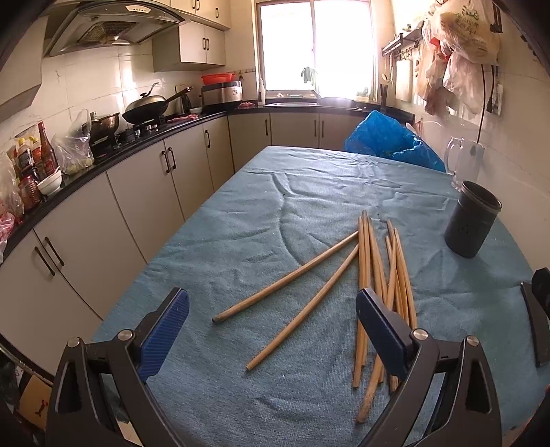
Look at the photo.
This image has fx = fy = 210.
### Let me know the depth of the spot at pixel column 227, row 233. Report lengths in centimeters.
Its depth is about 29.8 cm.

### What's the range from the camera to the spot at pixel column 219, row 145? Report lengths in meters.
It's 1.489 m away.

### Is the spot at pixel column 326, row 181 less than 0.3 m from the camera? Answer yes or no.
no

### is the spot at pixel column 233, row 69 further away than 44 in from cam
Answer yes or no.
yes

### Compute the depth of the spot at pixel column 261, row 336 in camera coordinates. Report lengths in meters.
It's roughly 0.176 m from the lens.

